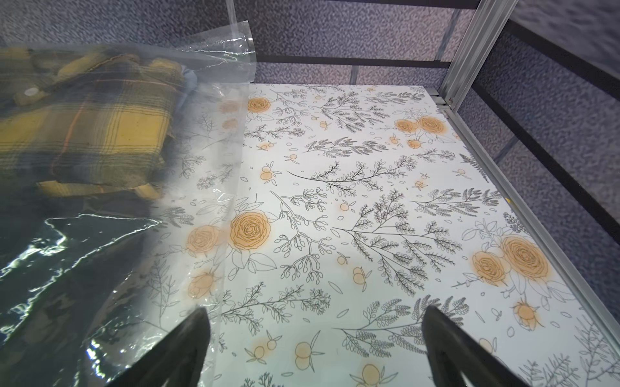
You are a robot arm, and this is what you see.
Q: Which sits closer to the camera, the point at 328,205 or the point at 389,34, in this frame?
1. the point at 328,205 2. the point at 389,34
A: 1. the point at 328,205
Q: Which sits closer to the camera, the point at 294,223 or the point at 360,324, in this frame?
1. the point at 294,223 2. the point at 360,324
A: 2. the point at 360,324
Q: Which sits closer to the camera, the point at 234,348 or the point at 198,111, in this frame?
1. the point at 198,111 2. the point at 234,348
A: 2. the point at 234,348
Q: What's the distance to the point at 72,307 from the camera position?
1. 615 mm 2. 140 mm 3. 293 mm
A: 2. 140 mm
